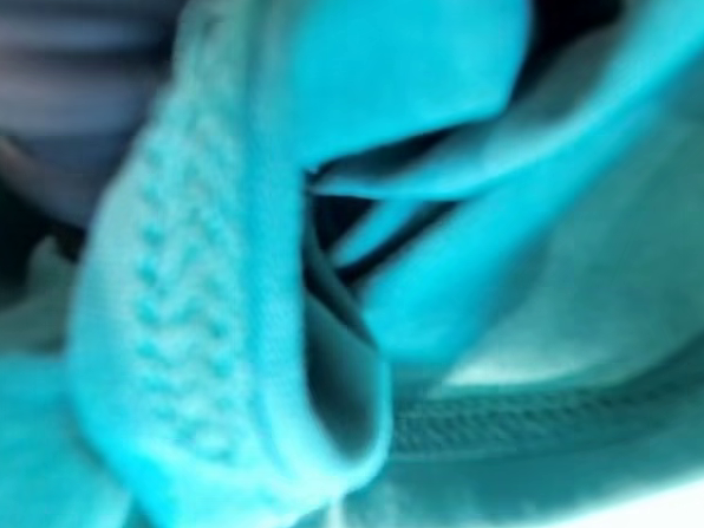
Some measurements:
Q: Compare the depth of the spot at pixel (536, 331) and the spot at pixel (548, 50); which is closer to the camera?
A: It's the spot at pixel (548, 50).
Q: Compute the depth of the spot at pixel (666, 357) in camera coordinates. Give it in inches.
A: I'd say 3 in.
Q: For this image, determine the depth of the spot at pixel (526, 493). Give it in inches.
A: The depth is 3 in.
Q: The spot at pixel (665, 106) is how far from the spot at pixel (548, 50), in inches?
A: Somewhere around 1 in.
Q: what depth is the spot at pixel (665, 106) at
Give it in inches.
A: Its depth is about 3 in.
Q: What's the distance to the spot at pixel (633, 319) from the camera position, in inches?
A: Depth: 3 in.
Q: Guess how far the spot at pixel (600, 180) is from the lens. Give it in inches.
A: The depth is 3 in.
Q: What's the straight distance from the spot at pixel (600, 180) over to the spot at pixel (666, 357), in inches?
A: Best guess: 2 in.
